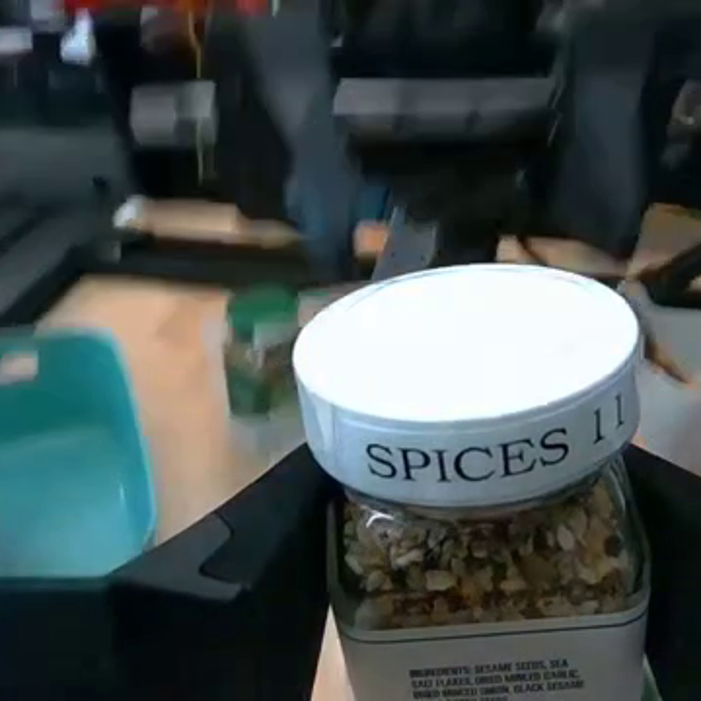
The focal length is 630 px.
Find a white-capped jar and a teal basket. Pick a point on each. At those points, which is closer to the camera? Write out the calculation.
White-capped jar: at (466, 361), depth ≈ 7.5 cm
Teal basket: at (26, 392), depth ≈ 40.7 cm
Comparison: 7.5 < 40.7
Closer: white-capped jar
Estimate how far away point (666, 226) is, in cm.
77.5
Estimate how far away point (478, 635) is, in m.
0.076
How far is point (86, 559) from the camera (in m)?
0.356
